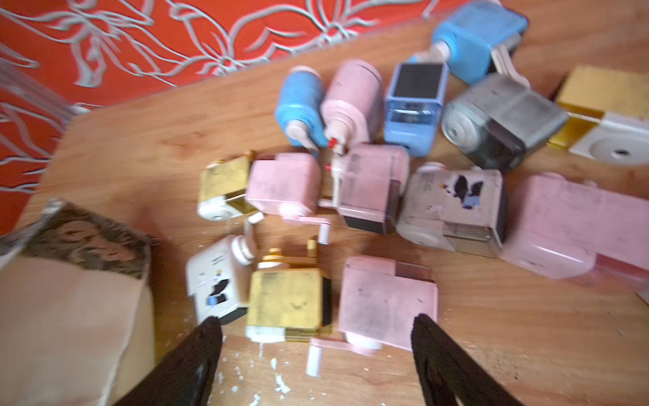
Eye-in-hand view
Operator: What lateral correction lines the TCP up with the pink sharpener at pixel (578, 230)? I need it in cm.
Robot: right by 20.4 centimeters
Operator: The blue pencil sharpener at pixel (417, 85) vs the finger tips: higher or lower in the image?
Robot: higher
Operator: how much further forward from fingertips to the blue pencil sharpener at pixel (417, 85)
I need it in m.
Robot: 0.206 meters
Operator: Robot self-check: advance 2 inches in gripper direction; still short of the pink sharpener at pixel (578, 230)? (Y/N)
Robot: Y
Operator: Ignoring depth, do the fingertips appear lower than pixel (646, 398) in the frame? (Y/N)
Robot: N
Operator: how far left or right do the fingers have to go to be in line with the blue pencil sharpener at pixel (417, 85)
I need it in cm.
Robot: right by 10.5 centimeters
